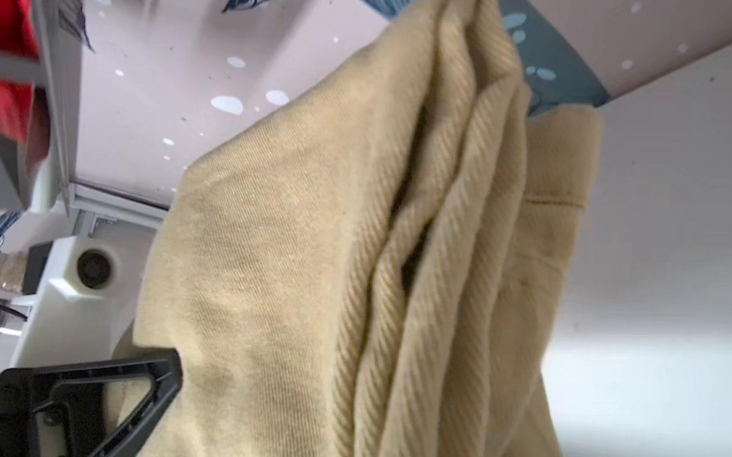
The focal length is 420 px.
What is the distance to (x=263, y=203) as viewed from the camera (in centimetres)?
16.2

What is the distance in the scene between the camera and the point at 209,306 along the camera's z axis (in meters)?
0.17

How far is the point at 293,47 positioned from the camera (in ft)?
1.24

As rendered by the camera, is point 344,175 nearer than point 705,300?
Yes

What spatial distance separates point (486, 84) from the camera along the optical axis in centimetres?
9.0

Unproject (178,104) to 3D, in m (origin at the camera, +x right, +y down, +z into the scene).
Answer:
(-0.199, -0.121, 0.475)

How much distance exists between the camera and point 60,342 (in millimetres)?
199

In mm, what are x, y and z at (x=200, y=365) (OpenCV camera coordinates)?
(-65, 51, 163)

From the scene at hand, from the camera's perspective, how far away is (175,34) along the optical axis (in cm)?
38.8

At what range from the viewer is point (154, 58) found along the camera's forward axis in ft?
1.38

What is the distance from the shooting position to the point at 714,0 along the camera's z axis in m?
0.28

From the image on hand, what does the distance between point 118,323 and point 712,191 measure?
1.161ft

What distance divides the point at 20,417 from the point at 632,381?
0.33 m

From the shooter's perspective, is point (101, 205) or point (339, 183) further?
point (101, 205)

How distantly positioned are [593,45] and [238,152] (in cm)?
27.8

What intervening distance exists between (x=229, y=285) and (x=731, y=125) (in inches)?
12.33

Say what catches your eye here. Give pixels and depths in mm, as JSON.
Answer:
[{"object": "khaki pants", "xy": [282, 325], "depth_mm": 145}]

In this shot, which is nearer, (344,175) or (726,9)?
(344,175)
